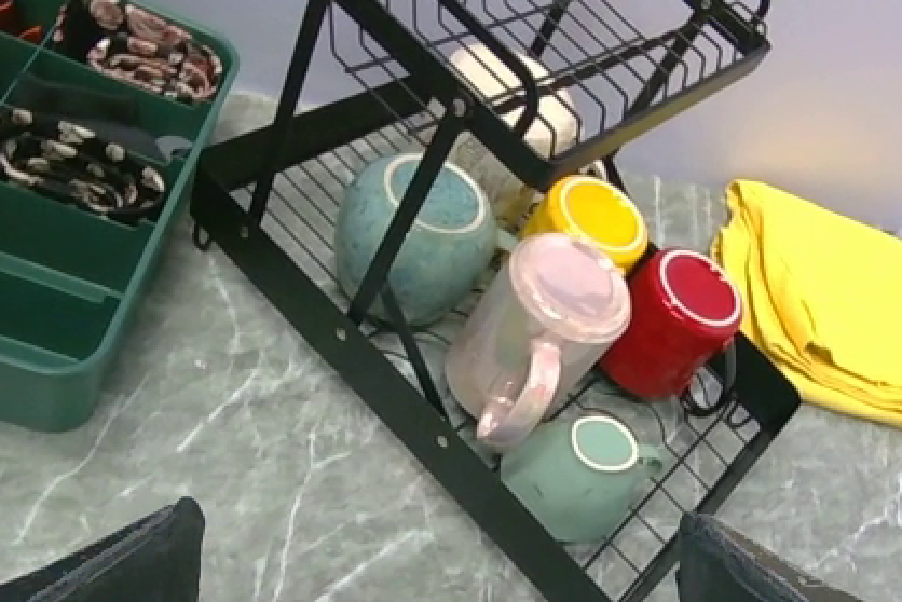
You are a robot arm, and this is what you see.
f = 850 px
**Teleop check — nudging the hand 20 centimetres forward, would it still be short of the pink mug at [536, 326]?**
yes

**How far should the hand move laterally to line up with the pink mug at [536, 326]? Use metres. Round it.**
0.04 metres to the right, more or less.

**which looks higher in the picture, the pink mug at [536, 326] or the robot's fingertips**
In the picture, the pink mug at [536, 326] appears higher than the robot's fingertips.

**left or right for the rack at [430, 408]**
Hmm, left.

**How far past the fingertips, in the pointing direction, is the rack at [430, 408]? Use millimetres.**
Still 258 millimetres.

